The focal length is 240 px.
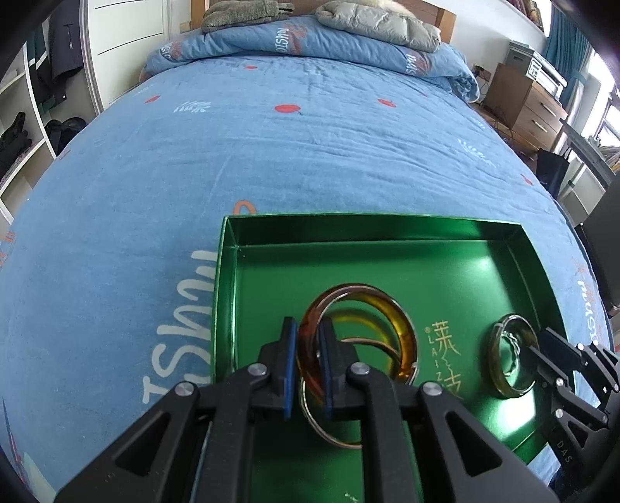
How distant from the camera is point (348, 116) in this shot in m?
0.339

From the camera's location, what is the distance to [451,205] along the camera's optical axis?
23.8 cm

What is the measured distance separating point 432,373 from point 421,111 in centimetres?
57.0

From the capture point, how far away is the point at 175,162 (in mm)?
234

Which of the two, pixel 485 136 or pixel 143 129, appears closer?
pixel 143 129

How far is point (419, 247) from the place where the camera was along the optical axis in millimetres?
186

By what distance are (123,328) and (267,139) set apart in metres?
0.258

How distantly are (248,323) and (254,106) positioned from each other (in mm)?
355

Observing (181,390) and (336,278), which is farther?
(336,278)

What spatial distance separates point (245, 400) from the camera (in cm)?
6.1

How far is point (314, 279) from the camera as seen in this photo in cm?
16.4

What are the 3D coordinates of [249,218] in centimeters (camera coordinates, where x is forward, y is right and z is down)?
(14.9, -3.7, -2.8)

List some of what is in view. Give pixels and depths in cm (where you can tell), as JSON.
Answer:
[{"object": "pale brown bangle", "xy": [500, 372]}, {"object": "thin metal bangle", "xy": [329, 430]}, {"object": "amber bangle", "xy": [403, 329]}, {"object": "shiny green tray", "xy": [388, 248], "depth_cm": 18.2}]

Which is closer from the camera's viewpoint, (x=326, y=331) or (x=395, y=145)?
(x=326, y=331)

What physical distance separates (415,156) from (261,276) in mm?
278

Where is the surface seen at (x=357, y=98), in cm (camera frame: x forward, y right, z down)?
(40.8, 10.5, -34.1)

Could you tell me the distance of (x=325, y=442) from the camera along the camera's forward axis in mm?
108

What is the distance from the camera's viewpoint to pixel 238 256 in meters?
0.167
